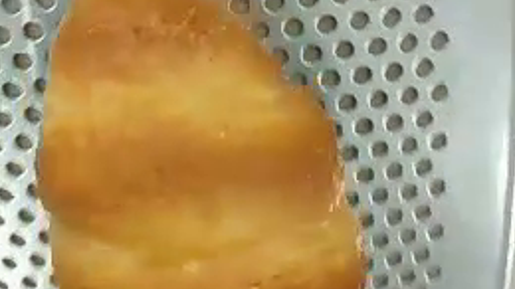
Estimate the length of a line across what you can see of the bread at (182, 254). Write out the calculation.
Real size ≈ 4.3 cm
Endpoints: (56, 280), (353, 221)
Apparent size = sqrt((353 - 56)^2 + (280 - 221)^2) = 303 px
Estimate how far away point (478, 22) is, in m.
0.17
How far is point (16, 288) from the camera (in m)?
0.19
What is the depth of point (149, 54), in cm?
9.8
